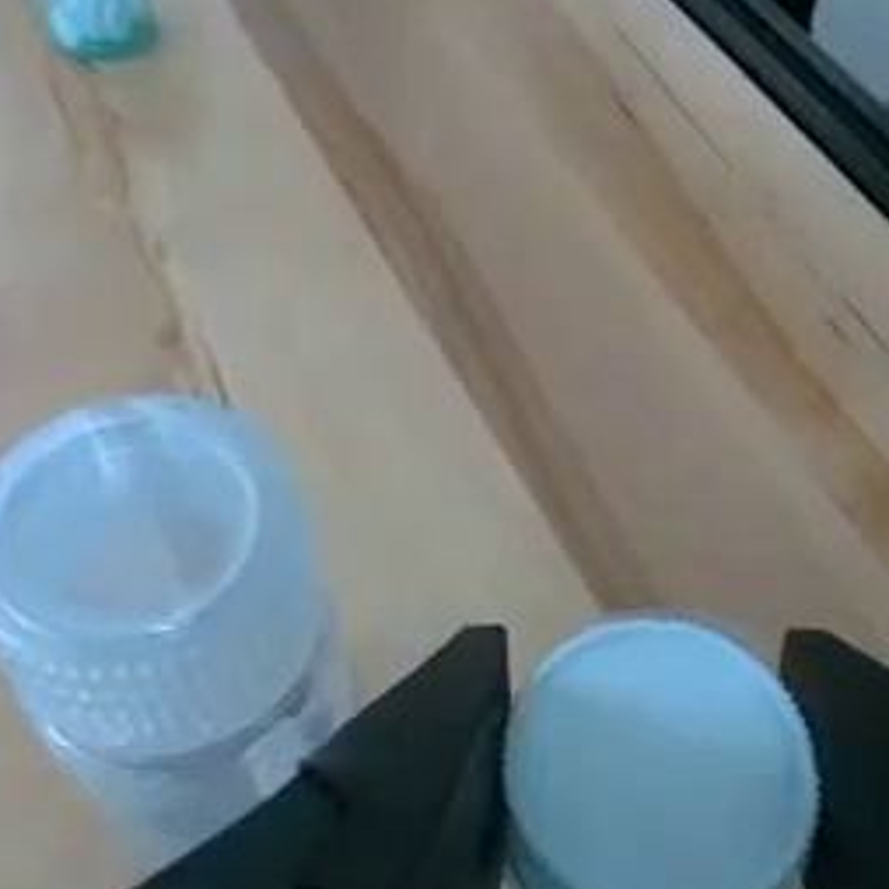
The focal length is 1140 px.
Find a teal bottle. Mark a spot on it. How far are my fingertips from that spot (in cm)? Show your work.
Where the fingertips would meet: at (665, 688), depth ~ 11.0 cm
Teal bottle: at (656, 792), depth ~ 9.1 cm
Forward = object depth - fingertip depth = 9.1 - 11.0 = -1.9 cm
Right of the fingertips ~ -0.2 cm
Down from the fingertips ~ 0.5 cm
Straight-line distance = sqrt(forward**2 + right**2 + down**2) = sqrt((-1.9)**2 + (-0.2)**2 + 0.5**2) = 2.0 cm
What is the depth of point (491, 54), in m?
0.247
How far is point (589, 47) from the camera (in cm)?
25.0
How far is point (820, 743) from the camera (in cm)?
9.3
